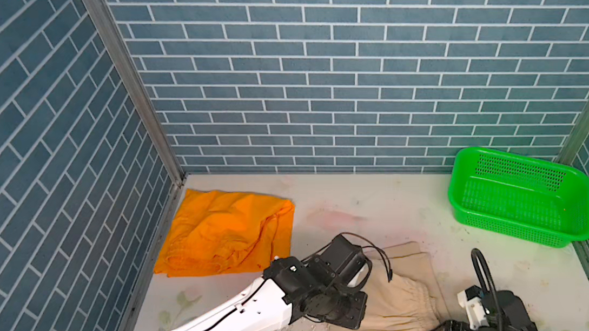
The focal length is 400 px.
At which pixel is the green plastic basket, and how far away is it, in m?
(534, 201), 1.180 m
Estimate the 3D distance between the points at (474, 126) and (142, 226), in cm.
97.4
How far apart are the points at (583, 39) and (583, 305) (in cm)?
64.4
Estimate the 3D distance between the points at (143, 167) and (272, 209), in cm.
37.5
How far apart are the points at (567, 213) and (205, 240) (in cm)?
101.3
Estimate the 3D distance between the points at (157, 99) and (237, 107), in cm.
21.2
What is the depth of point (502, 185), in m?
1.222
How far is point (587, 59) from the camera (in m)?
0.994
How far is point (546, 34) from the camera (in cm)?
94.7
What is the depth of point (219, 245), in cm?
101.5
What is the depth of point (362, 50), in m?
0.972
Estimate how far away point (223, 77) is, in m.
1.029
